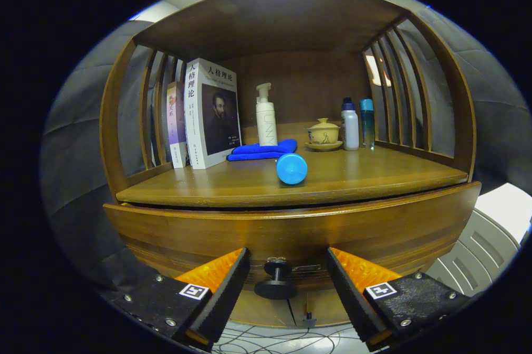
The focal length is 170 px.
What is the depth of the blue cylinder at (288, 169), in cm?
16.5
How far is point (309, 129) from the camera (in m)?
0.371
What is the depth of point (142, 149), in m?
0.242
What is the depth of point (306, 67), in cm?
40.8
